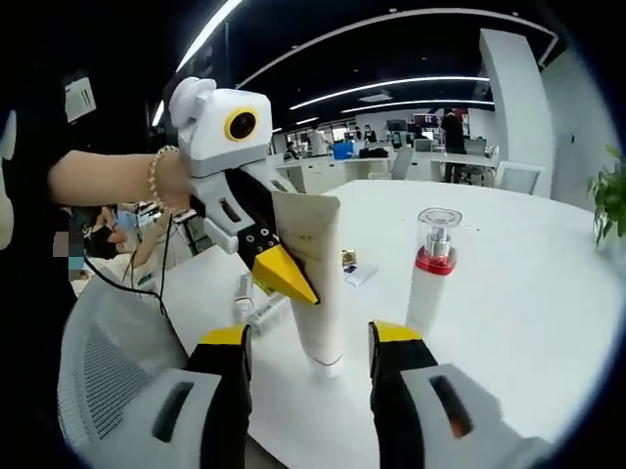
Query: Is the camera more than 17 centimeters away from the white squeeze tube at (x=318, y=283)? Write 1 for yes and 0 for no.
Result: 0
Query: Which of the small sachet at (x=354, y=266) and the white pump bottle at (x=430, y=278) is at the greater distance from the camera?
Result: small sachet
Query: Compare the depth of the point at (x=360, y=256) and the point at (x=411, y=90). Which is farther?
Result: point at (x=411, y=90)
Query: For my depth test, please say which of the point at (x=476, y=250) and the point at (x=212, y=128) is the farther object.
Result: point at (x=476, y=250)
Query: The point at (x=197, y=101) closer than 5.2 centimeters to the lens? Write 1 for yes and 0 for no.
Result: 0
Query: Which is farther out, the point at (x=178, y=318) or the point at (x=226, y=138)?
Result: point at (x=178, y=318)
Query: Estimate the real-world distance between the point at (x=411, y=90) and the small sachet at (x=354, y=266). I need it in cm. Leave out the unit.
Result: 611.5
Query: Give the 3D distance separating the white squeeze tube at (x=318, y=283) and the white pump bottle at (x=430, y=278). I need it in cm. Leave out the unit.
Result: 10.7
